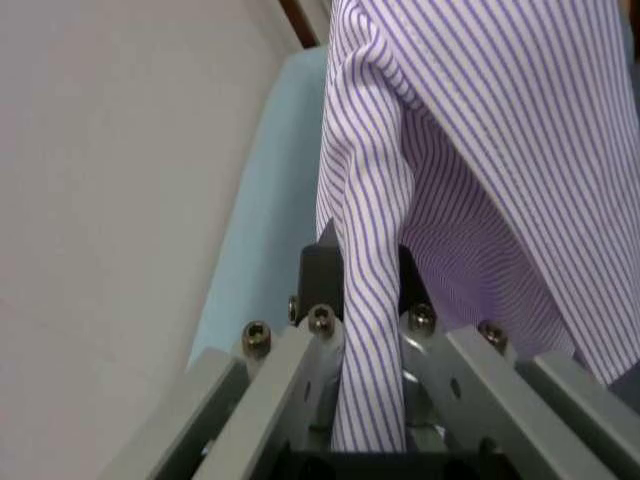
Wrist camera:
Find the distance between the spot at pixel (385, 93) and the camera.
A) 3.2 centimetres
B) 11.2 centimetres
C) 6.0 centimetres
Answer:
B
